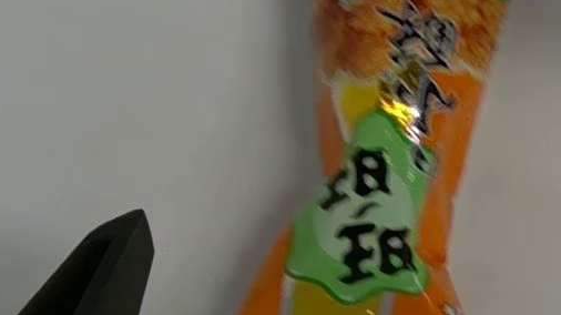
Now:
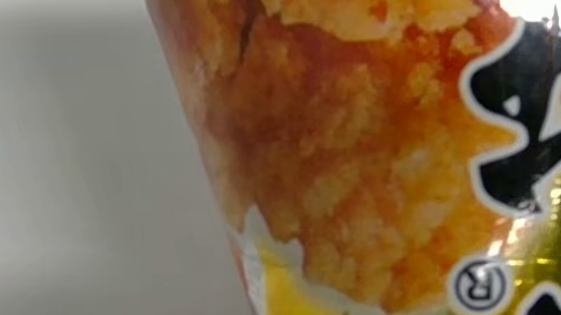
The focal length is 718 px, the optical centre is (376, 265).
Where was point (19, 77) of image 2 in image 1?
out of view
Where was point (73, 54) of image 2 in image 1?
out of view
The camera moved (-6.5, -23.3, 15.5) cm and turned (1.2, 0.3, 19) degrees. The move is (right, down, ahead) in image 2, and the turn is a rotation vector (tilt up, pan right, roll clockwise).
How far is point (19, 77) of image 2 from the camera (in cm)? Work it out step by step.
In image 1: out of view, so can't triangulate
Depth ~ 22.4 cm
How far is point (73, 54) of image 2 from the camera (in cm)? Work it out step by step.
In image 1: out of view, so can't triangulate
Depth ~ 22.2 cm
